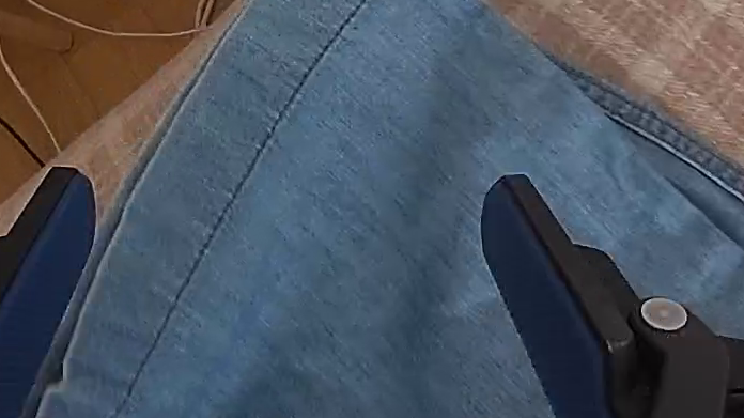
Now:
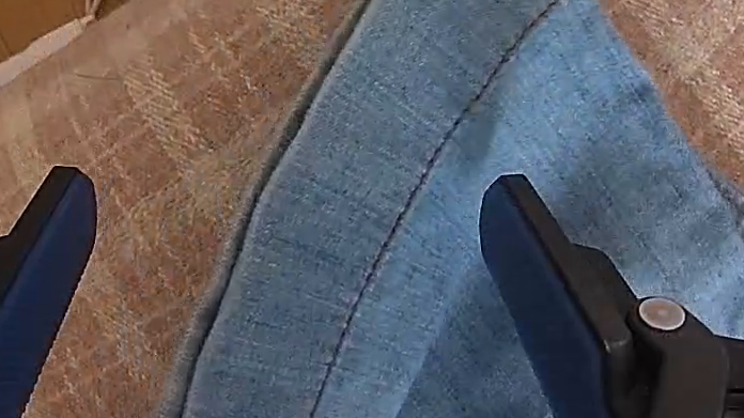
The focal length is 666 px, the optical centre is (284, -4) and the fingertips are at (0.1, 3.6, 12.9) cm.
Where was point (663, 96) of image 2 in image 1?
[527, 25]
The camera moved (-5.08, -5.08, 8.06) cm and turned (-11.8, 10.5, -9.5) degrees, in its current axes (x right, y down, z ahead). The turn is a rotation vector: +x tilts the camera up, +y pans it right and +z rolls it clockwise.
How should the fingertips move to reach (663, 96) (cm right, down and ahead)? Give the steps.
Match in image 1: (527, 25)
Lens distortion: too large to triangulate
Estimated depth ≈ 15.0 cm
Right of the camera ≈ 9.7 cm
Down from the camera ≈ 2.6 cm
Offset = (right, down, depth) − fingertips = (9.7, 2.6, 15.0) − (0.1, 3.6, 12.9) = (9.6, -1.0, 2.1) cm
Between the fingers? no
